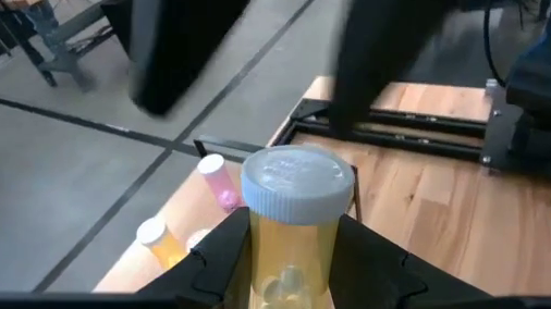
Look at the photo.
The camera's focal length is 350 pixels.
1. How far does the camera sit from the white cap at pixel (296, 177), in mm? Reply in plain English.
Seen from the camera, the white cap at pixel (296, 177) lies at a depth of 88 mm.
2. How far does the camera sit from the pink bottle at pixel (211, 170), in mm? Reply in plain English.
Seen from the camera, the pink bottle at pixel (211, 170) lies at a depth of 341 mm.
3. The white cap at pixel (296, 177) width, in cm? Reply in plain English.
The width of the white cap at pixel (296, 177) is 3 cm.
